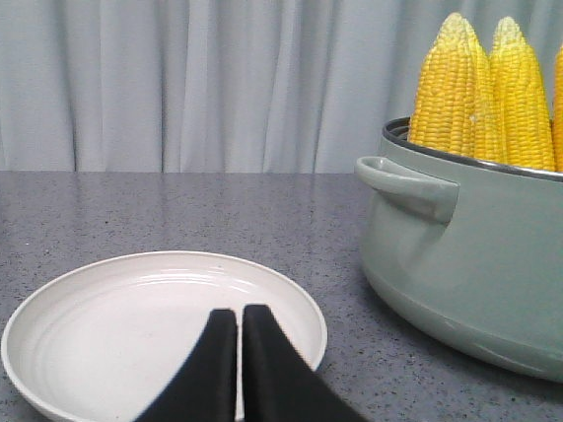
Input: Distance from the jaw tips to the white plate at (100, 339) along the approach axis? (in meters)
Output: 0.170 meters.
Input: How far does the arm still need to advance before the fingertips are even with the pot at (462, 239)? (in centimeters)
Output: 16.3 centimeters.
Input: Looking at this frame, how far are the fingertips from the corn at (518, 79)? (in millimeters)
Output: 398 millimeters.
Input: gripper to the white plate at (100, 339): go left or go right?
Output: Left.
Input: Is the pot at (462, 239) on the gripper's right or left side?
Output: Right.
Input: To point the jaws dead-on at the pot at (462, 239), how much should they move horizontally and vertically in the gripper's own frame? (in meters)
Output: Right: 0.138 meters, then down: 0.048 meters.
